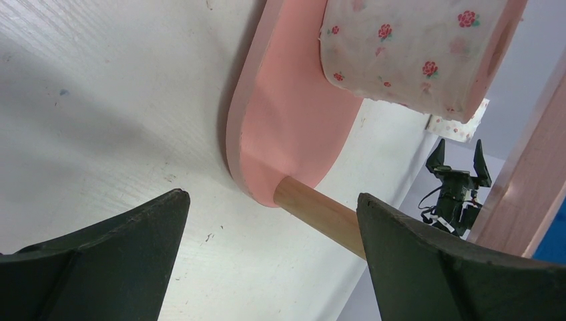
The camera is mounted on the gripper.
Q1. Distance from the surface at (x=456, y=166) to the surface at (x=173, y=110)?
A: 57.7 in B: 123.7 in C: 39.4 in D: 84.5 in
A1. C

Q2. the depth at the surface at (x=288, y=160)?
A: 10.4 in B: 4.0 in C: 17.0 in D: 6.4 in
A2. A

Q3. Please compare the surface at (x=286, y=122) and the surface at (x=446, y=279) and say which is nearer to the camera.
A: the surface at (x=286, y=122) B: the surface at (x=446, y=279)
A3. B

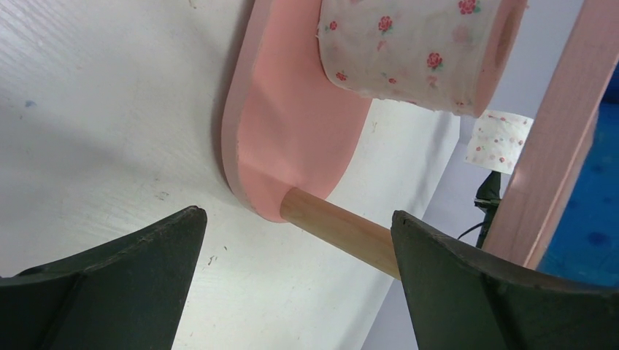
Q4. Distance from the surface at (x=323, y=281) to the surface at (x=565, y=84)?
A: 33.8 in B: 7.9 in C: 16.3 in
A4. C

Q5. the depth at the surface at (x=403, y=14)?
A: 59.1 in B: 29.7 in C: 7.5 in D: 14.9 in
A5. C

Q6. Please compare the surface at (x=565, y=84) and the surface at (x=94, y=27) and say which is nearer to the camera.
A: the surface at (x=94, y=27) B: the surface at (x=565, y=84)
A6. B

